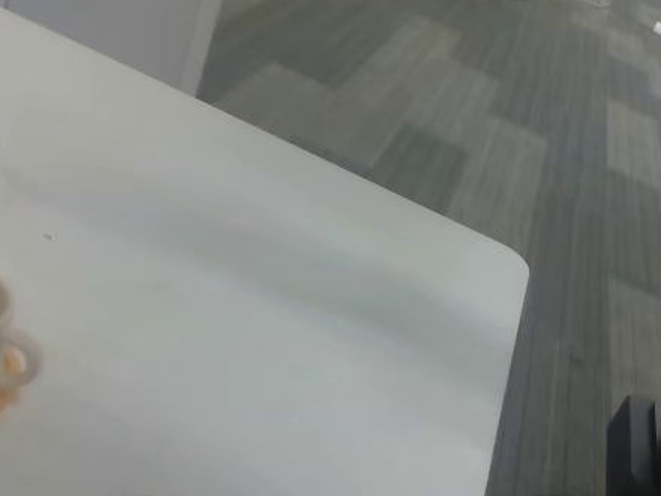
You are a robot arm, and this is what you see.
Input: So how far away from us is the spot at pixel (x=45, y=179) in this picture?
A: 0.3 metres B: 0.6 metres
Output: B
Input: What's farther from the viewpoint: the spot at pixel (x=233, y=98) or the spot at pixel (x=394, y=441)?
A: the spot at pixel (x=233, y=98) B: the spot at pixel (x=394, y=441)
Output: A
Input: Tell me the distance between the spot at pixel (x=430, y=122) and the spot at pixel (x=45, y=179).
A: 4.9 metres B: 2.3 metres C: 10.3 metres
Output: B
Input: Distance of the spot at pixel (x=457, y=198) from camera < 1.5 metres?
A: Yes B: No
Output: B
